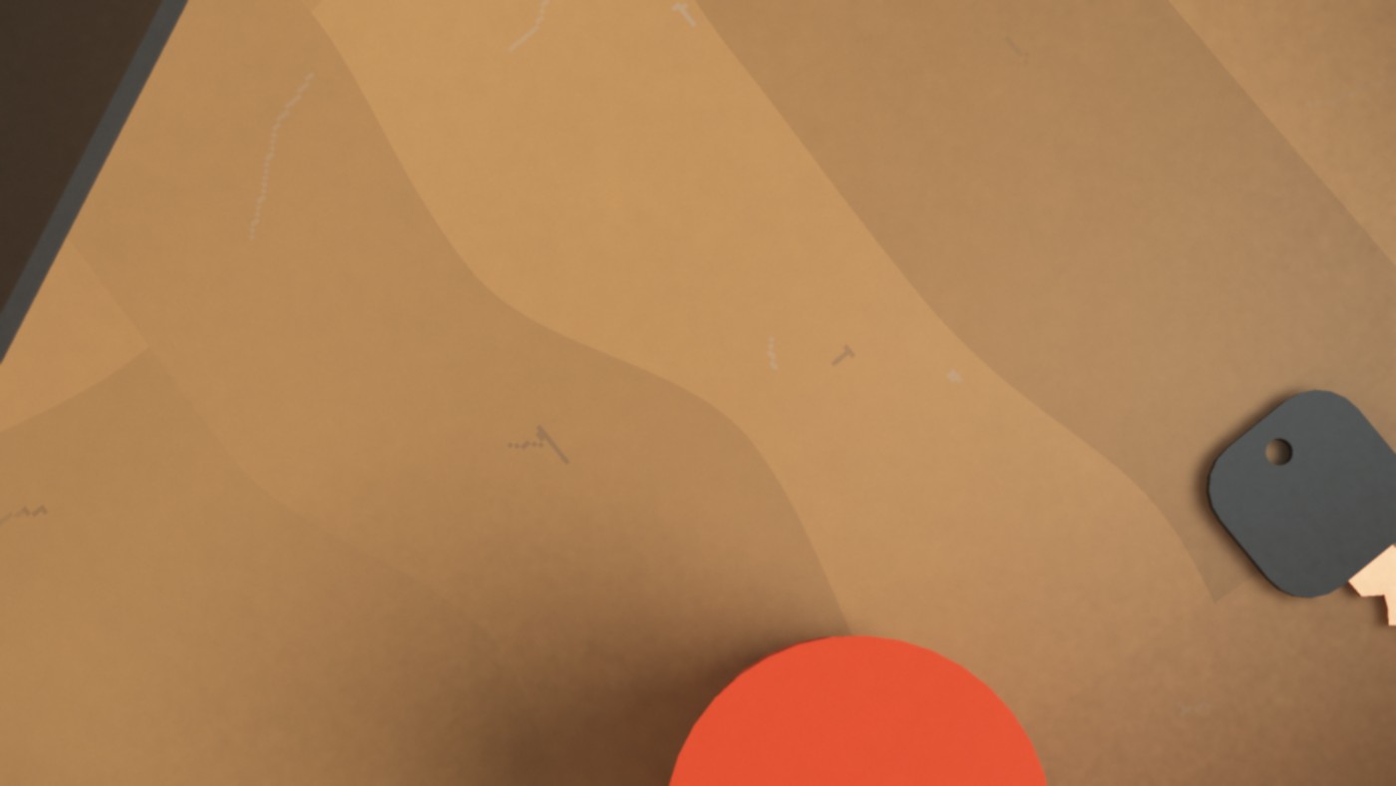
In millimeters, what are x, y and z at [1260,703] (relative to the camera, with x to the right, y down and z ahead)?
(83, 46, 466)

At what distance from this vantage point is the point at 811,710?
0.392 metres

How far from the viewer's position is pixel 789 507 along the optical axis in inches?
18.49

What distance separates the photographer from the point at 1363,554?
0.464 metres

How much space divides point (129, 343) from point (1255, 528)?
17.0cm

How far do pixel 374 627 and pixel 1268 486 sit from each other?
0.134 meters

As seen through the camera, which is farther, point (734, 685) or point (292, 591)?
point (292, 591)

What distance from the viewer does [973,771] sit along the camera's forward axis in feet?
1.282

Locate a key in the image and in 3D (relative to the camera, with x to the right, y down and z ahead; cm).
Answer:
[1312,500], at (9.1, 1.6, 46.4)

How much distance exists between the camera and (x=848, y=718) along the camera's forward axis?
0.392m

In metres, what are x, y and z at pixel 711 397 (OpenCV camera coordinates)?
(0.002, 0.001, 0.471)

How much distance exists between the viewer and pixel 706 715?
1.286 feet

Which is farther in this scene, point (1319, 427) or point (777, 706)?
point (1319, 427)

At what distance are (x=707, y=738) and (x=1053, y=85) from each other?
132 millimetres

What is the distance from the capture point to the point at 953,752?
1.283 ft

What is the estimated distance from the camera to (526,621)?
46.9cm

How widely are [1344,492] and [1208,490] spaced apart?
2.0 cm

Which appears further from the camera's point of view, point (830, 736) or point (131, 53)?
point (830, 736)
